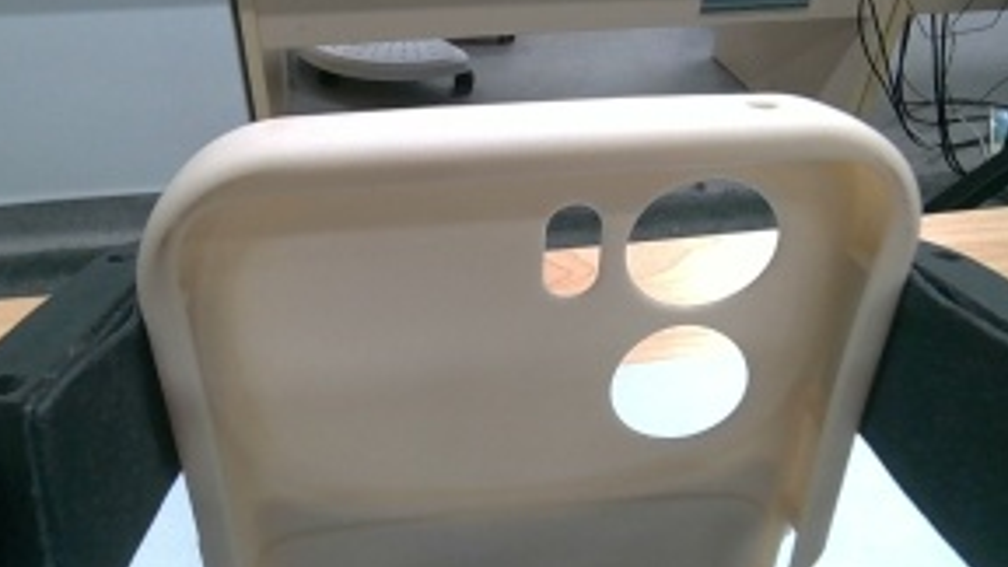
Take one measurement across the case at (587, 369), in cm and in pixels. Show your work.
Physical size ≈ 7.7 cm
Opposite edges: (159, 369), (873, 369)
Size in pixels = 873 − 159 = 714 px
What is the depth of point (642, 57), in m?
2.06
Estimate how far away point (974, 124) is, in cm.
160.4
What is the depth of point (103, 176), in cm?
135.4
